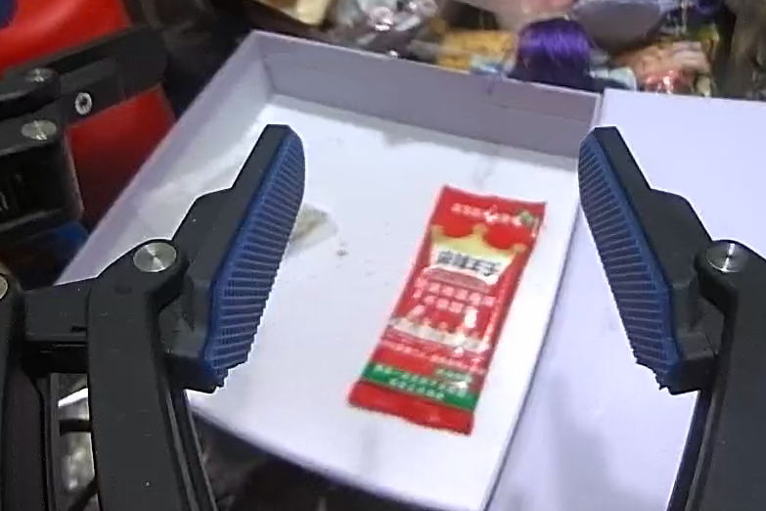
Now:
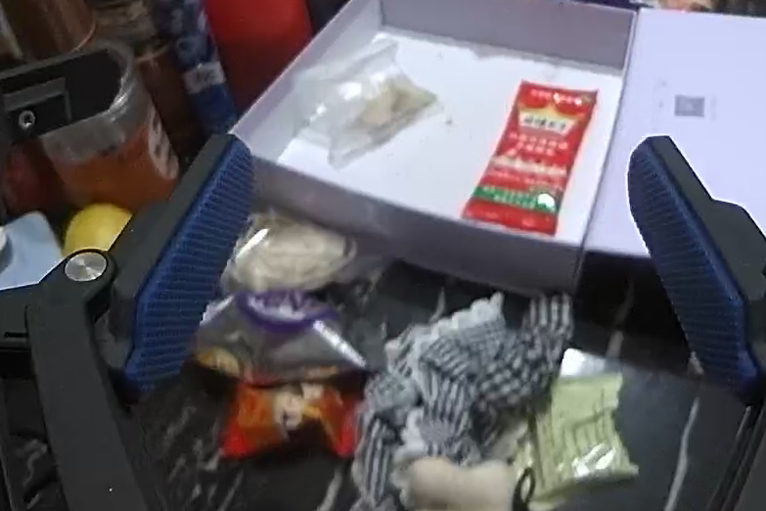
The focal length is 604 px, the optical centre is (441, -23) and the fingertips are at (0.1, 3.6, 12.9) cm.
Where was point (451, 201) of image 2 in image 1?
[333, 381]
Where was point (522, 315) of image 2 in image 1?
out of view
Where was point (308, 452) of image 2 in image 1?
out of view
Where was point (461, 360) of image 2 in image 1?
out of view
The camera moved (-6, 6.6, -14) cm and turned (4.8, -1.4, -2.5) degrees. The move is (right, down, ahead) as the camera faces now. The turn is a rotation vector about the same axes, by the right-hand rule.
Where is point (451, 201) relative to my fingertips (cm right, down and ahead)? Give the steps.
Match in image 1: (333, 381)
Lens distortion: too large to triangulate
Depth ~ 36.5 cm
Right of the camera ~ 0.6 cm
Down from the camera ~ 14.2 cm
From the fingertips = (right, down, depth) - fingertips = (0.6, 14.2, 36.5) - (0.1, 3.6, 12.9) = (0.5, 10.6, 23.6) cm
If I closed now, would that point be between the fingertips? no
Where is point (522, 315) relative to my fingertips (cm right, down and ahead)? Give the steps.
Match in image 1: out of view, so can't triangulate
Depth ~ 29.4 cm
Right of the camera ~ 4.5 cm
Down from the camera ~ 18.6 cm
From the fingertips = (right, down, depth) - fingertips = (4.5, 18.6, 29.4) - (0.1, 3.6, 12.9) = (4.4, 15.0, 16.5) cm
If I closed now, would that point be between the fingertips? no
